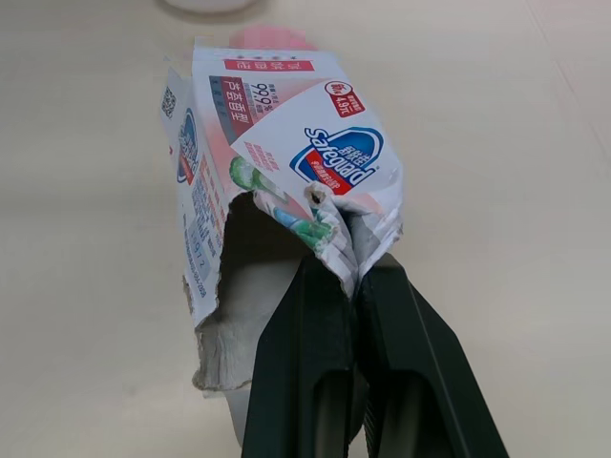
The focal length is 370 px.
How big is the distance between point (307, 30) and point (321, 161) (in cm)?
14.0

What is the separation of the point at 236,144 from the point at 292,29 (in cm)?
13.1

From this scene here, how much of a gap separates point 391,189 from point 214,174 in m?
0.046

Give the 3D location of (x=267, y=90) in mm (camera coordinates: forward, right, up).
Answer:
(127, -14, 48)

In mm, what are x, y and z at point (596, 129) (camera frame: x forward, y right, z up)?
(199, 155, 54)

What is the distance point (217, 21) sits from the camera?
0.198m

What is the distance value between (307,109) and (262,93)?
19mm

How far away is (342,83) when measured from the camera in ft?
0.432

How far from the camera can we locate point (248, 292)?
0.343ft

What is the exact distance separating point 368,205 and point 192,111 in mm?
73

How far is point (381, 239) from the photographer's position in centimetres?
7.5

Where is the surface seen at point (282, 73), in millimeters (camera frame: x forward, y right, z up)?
(136, -9, 57)

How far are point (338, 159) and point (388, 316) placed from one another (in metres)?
0.048

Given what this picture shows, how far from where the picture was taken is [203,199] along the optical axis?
0.338ft

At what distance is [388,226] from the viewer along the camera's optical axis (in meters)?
0.077

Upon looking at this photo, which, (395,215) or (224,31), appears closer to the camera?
(395,215)

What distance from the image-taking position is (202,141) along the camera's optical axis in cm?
10.9

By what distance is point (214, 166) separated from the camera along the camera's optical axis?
0.324ft

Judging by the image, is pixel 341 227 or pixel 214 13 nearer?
pixel 341 227

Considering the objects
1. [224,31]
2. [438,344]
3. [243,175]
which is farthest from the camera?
[224,31]

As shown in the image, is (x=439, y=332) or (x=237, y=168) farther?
(x=237, y=168)

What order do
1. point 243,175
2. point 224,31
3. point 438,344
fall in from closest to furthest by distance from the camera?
point 438,344 < point 243,175 < point 224,31

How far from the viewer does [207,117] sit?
0.370 ft
